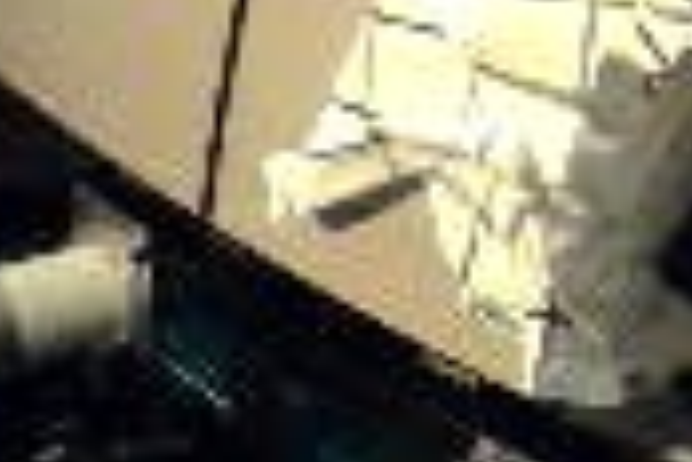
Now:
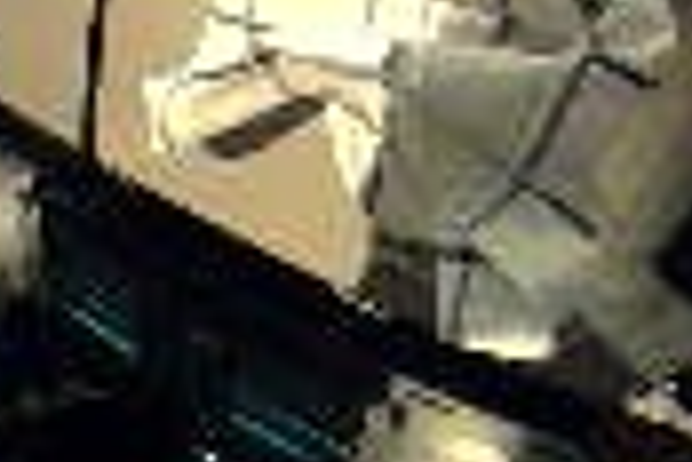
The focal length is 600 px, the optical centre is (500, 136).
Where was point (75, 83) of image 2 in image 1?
[196, 151]
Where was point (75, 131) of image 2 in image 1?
[193, 196]
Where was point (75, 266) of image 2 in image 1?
[183, 325]
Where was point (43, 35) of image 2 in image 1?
[167, 105]
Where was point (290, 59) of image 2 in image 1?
[398, 141]
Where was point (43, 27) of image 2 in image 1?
[167, 97]
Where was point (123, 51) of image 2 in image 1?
[244, 127]
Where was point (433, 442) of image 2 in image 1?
out of view
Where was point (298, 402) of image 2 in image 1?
out of view
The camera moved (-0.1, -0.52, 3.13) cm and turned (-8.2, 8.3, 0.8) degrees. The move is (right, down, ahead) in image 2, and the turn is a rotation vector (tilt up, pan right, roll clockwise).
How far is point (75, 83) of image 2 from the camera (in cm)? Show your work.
Same point in image 1: (196, 151)
Lens distortion: too large to triangulate
Depth ~ 32.4 cm
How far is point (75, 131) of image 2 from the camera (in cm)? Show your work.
Same point in image 1: (193, 196)
Lens distortion: too large to triangulate
Depth ~ 33.2 cm
